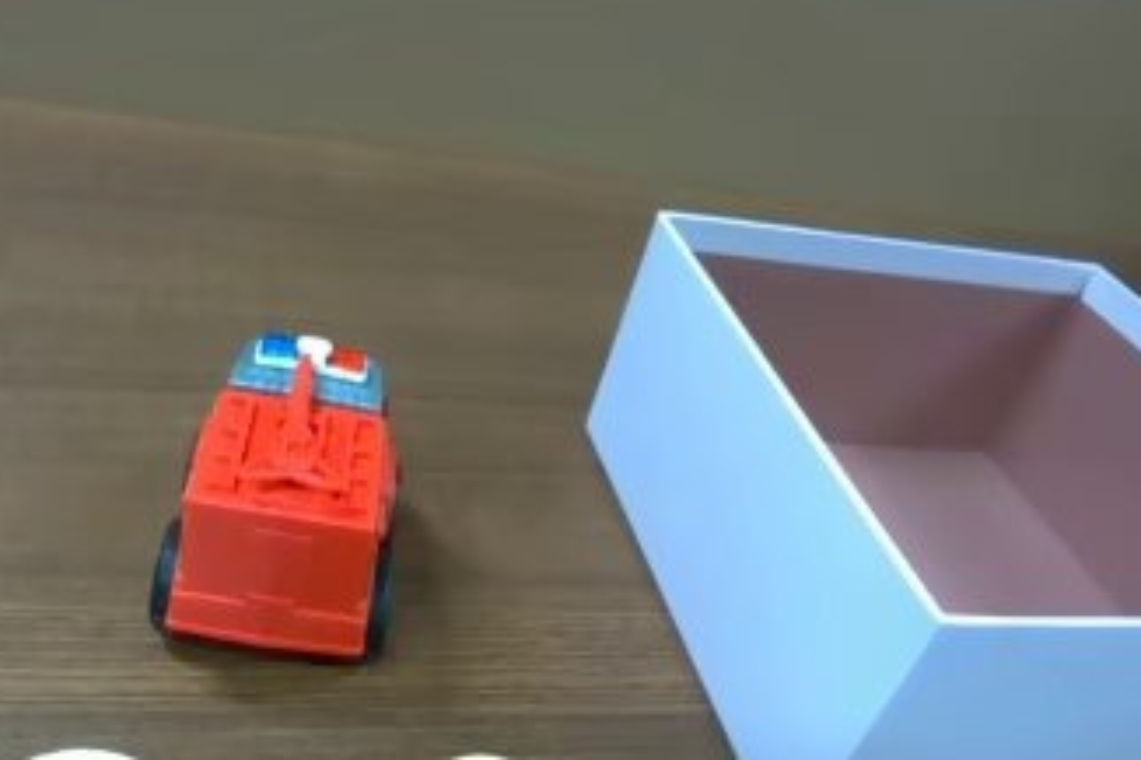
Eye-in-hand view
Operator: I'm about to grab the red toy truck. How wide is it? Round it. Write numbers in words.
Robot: two inches
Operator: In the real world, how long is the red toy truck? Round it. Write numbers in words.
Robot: three inches
